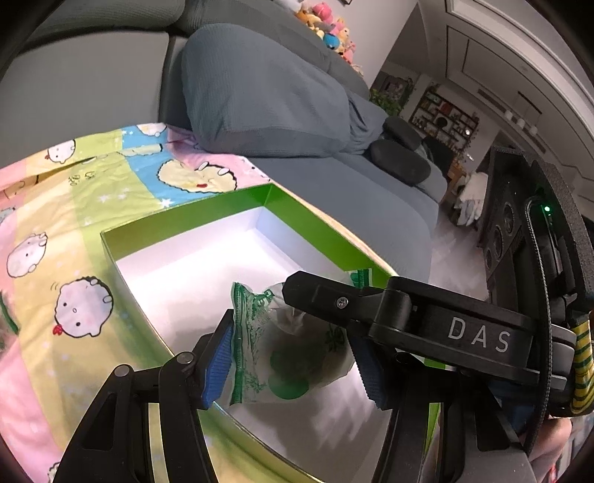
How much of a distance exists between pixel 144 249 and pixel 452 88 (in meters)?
5.007

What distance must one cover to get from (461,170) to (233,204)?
3546 millimetres

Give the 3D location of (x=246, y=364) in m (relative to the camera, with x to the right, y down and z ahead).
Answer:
(-0.023, 0.052, 0.098)

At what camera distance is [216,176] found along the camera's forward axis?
0.417 metres

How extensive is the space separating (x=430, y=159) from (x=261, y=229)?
1818 millimetres

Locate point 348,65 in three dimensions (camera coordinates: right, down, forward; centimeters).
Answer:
(29.2, -103.1, 91.2)

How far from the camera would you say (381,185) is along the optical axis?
87.8 centimetres

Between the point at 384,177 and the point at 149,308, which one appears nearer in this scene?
the point at 149,308

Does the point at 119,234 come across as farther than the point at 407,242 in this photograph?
No

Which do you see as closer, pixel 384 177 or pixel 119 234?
pixel 119 234

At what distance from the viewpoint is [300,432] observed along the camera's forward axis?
0.467 feet

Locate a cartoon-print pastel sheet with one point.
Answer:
(74, 208)

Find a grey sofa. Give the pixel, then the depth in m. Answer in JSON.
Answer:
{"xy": [260, 93], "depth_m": 0.418}

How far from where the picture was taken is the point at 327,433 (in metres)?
0.147

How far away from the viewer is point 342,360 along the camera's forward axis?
106 millimetres

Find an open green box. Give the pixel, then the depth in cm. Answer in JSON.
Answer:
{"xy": [316, 226], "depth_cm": 25.5}

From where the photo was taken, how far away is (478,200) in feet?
7.747

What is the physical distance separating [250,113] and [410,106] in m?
4.468

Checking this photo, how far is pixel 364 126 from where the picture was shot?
3.290 ft

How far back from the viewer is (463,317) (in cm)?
4.6
